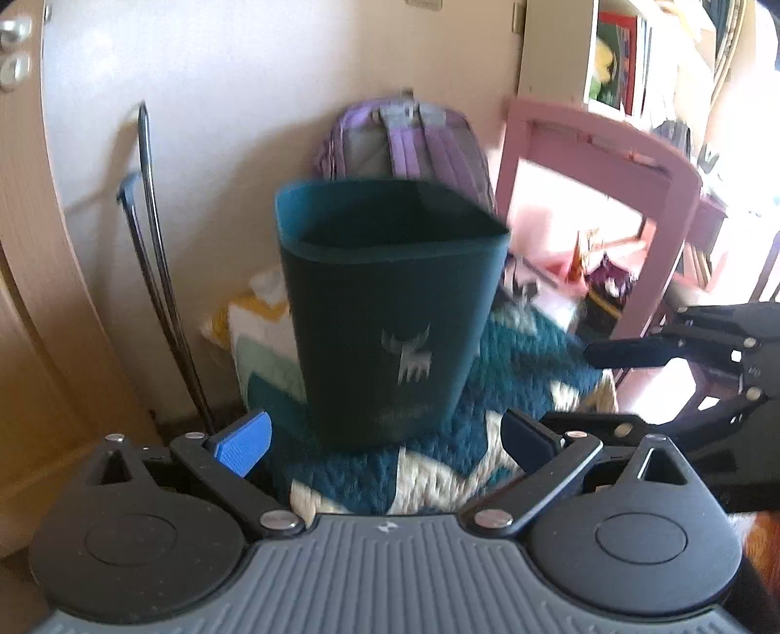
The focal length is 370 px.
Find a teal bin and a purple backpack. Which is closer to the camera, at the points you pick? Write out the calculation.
Teal bin: pixel (394, 269), depth ≈ 28.5 cm
Purple backpack: pixel (402, 137), depth ≈ 58.6 cm
Depths: 28.5 < 58.6
Closer to the camera: teal bin
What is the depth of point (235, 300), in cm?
70.2
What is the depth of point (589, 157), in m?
0.622
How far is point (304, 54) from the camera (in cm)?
50.6
